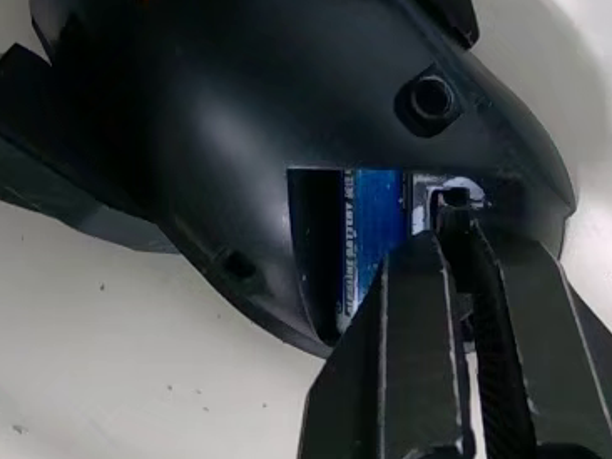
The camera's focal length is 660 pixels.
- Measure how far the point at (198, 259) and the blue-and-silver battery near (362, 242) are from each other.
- 27 millimetres
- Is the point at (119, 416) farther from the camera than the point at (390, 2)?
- Yep
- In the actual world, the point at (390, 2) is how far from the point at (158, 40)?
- 36 millimetres
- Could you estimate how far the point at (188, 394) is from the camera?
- 148 millimetres
